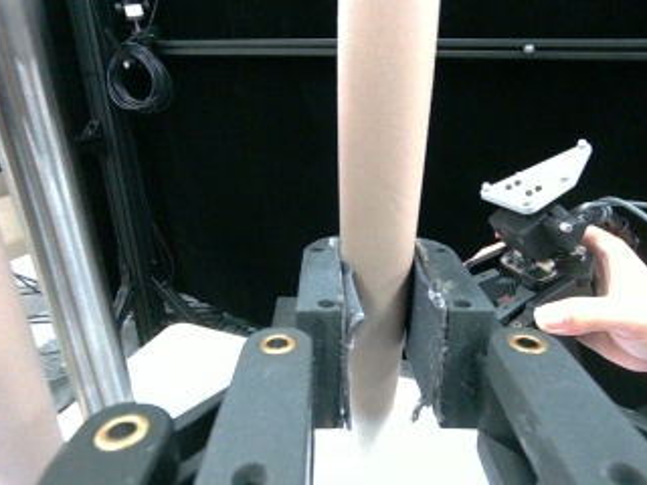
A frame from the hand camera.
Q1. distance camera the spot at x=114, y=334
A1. 14.8 cm

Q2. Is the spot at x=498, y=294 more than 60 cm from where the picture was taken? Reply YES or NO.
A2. NO

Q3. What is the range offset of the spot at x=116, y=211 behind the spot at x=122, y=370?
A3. 117.0 cm

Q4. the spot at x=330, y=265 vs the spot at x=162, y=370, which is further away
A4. the spot at x=162, y=370

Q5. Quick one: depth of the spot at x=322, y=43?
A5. 104.5 cm

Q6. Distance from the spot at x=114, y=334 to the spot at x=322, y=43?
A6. 103.3 cm

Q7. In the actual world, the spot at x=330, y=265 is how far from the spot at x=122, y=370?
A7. 10.1 cm

